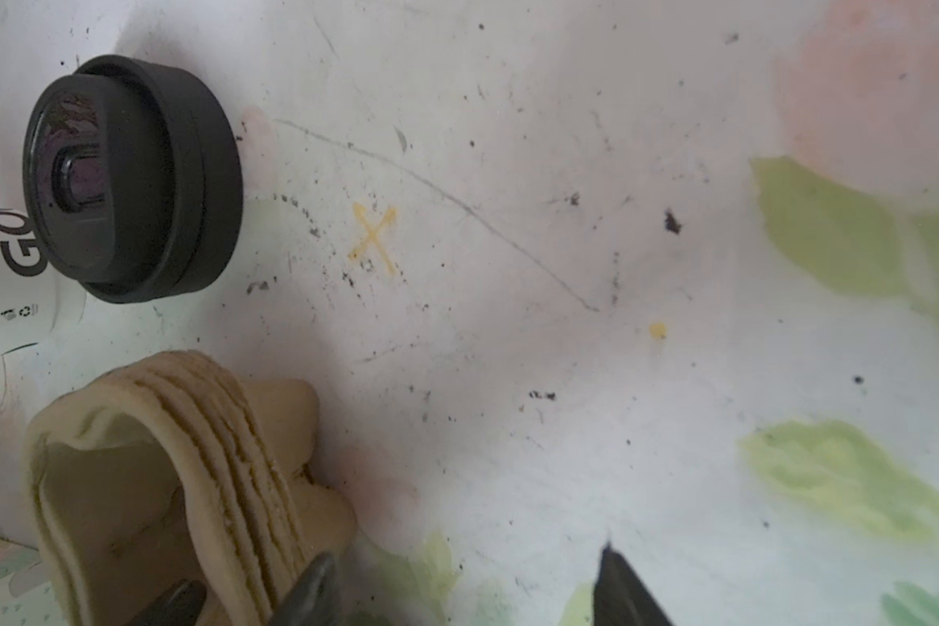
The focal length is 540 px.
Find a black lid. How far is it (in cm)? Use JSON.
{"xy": [130, 159], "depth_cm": 18.4}
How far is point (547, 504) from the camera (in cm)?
16.3
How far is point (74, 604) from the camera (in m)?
0.19
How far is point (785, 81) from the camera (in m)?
0.12
